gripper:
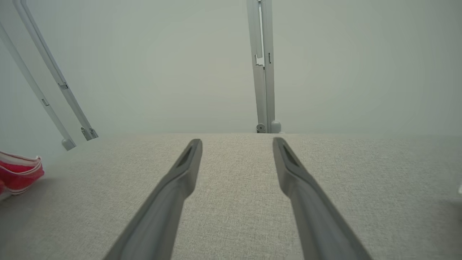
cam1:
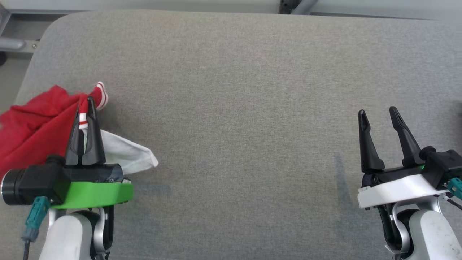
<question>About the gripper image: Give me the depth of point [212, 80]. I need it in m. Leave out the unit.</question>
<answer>0.690</answer>
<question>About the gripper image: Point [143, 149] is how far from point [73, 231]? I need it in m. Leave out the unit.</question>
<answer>0.206</answer>
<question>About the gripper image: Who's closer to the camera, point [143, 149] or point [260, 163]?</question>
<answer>point [260, 163]</answer>
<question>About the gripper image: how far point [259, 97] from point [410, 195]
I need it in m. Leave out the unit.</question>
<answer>0.518</answer>
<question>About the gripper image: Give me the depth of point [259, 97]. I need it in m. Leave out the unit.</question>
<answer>0.680</answer>
